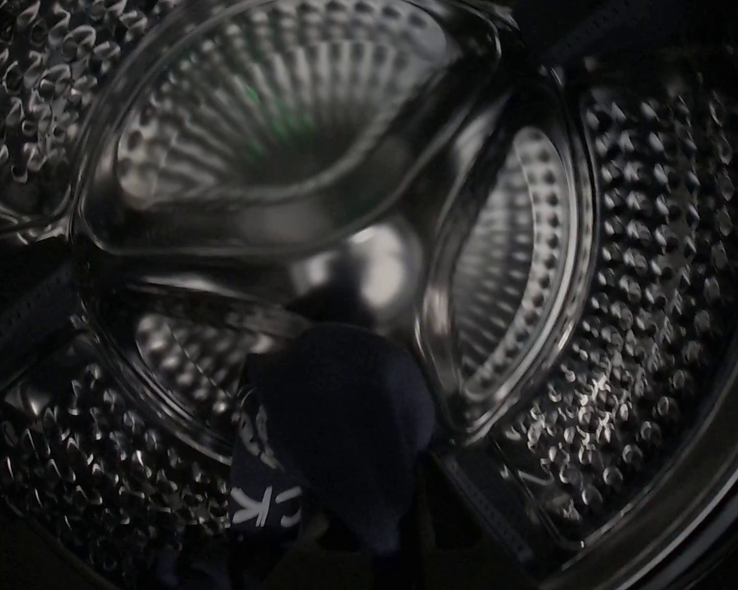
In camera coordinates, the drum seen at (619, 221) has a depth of 8 in.
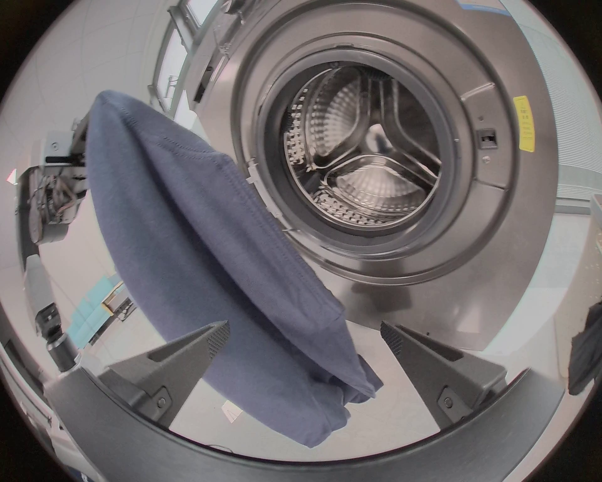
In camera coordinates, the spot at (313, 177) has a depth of 21 in.
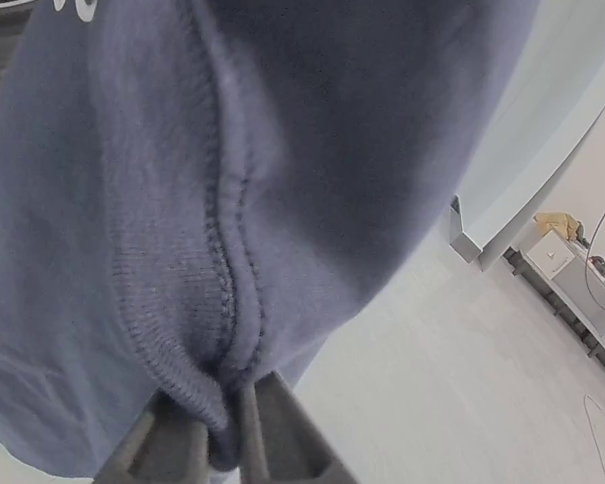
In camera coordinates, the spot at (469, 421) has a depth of 32 in.
